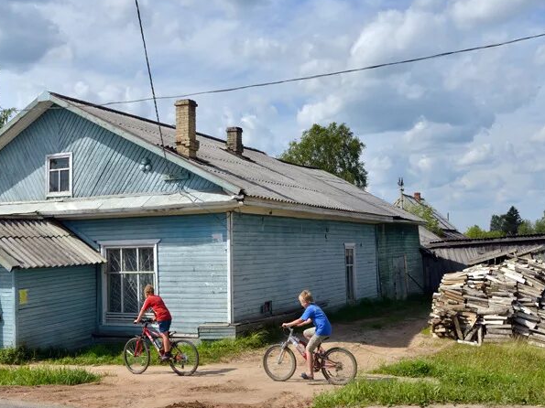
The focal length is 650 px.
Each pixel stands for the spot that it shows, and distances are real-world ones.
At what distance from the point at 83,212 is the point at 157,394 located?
700 cm

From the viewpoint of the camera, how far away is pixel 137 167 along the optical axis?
15.9m

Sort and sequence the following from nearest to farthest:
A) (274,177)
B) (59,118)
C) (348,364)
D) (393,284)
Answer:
(348,364)
(59,118)
(274,177)
(393,284)

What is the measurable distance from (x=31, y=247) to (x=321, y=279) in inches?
337

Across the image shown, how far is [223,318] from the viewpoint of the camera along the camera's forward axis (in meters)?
14.7

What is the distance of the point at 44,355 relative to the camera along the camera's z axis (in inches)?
557

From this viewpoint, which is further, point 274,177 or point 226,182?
point 274,177

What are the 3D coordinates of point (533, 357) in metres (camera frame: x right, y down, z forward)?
(4.87, 2.87, 12.60)

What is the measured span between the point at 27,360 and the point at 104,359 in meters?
1.66

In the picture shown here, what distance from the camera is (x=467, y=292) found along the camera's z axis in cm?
1559

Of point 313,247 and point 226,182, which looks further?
point 313,247

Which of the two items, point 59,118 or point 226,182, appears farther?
point 59,118

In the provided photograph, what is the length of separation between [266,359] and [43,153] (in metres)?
9.52

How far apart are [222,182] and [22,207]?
6.55m

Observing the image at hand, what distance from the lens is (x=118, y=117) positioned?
1876cm

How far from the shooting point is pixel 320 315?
10.7 m

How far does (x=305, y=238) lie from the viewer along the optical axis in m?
18.4

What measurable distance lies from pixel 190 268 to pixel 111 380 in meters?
4.07

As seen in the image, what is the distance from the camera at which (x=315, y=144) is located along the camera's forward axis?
5310cm

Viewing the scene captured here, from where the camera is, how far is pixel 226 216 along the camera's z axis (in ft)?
48.3

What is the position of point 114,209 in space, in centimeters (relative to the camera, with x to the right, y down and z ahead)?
(-377, 12, 1539)

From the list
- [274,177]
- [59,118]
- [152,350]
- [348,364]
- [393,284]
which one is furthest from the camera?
[393,284]

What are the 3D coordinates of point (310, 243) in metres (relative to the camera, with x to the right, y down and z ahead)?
(1.06, 1.13, 18.70)
